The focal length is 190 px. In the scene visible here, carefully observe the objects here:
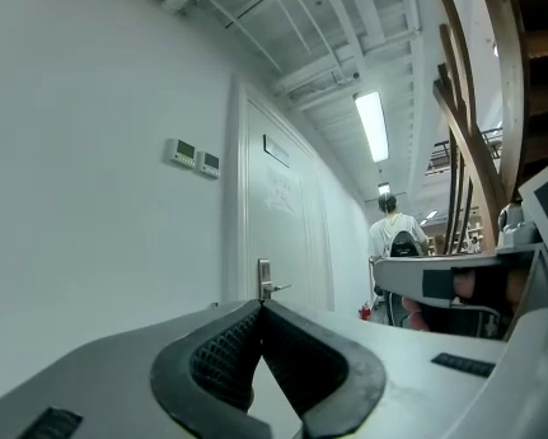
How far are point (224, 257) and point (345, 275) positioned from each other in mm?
1839

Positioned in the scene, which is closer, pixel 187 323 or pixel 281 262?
pixel 187 323

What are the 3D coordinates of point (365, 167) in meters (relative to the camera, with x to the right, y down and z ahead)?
(1.666, -0.929, 3.242)

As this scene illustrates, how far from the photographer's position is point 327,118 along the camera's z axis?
202.8 cm

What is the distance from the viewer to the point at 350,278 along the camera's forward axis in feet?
7.682

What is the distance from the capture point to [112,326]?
1.083 feet

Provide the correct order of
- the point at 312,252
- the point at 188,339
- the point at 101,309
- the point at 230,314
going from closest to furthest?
the point at 188,339 → the point at 230,314 → the point at 101,309 → the point at 312,252

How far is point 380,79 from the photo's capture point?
144.4 centimetres

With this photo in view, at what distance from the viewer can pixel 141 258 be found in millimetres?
430

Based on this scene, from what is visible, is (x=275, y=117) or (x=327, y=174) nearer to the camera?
(x=275, y=117)

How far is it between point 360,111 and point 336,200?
3.613 ft

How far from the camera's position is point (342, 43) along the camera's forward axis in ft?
3.028

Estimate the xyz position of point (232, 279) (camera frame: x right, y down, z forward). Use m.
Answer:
(-0.152, 0.221, 0.678)

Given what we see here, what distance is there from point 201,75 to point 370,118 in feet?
4.822

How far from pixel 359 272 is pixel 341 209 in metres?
1.195

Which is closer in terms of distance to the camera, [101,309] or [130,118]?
[101,309]

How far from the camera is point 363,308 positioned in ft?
9.034

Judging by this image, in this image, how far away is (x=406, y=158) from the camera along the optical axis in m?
2.935

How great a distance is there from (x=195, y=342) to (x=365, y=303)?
3772 mm

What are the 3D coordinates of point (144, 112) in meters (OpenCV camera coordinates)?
(-0.400, -0.332, 0.469)

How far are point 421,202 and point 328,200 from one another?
13.694 ft

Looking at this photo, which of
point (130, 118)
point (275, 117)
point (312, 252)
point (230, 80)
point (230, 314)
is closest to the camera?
point (230, 314)

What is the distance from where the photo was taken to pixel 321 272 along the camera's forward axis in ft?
4.812
